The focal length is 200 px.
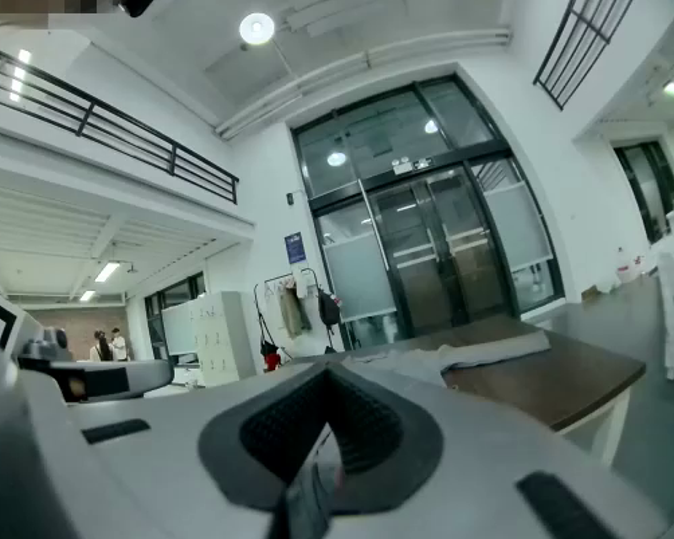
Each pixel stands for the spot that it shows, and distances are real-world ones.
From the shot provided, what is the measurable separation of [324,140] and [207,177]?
2.20 metres

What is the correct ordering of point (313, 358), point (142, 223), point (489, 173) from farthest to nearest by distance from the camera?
1. point (489, 173)
2. point (142, 223)
3. point (313, 358)

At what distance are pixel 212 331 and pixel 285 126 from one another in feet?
12.79

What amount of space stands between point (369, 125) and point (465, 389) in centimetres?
401.6

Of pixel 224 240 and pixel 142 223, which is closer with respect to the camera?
pixel 142 223

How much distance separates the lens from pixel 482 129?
8.614 ft

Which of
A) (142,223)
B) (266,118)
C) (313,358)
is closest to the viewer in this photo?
(313,358)

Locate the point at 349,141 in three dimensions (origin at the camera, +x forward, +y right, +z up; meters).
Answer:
(3.273, 0.247, 2.297)

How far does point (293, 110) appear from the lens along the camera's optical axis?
127.32 inches

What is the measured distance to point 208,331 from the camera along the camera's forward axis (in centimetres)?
292.5

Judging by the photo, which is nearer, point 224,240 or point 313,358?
point 313,358

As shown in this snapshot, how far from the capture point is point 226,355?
9.204 ft

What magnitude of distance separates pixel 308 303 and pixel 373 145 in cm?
285.5

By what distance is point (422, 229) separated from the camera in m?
2.83

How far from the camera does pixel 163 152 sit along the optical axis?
1982mm

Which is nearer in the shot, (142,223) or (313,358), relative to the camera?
(313,358)

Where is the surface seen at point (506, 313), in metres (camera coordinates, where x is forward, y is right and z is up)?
(2.415, 2.430, -0.628)

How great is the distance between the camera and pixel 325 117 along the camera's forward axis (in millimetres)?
3416

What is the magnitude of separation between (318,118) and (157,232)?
3579 mm

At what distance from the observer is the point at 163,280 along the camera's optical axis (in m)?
4.03

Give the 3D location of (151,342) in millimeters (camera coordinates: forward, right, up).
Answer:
(4618, -5627, -2275)

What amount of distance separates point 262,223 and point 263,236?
24.1 cm

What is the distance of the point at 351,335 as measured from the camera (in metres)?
3.13
